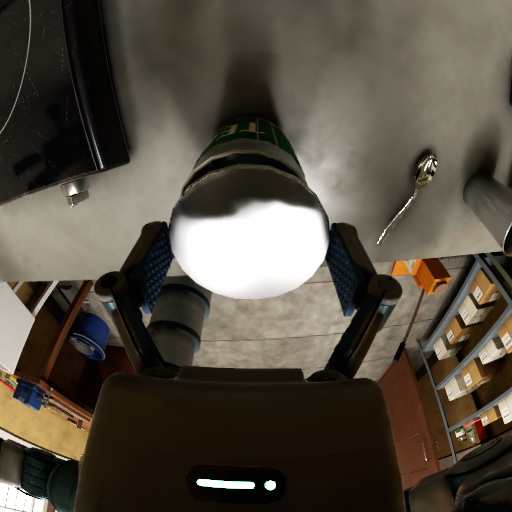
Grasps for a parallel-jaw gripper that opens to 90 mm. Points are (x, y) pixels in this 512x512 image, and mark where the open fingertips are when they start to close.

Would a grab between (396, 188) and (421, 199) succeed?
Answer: Yes

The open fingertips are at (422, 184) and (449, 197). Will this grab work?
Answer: No

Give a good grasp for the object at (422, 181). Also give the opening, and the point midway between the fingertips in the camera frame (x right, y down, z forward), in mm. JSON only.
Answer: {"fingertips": [[399, 191], [417, 197]], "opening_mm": 29, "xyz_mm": [183, -74, 266]}

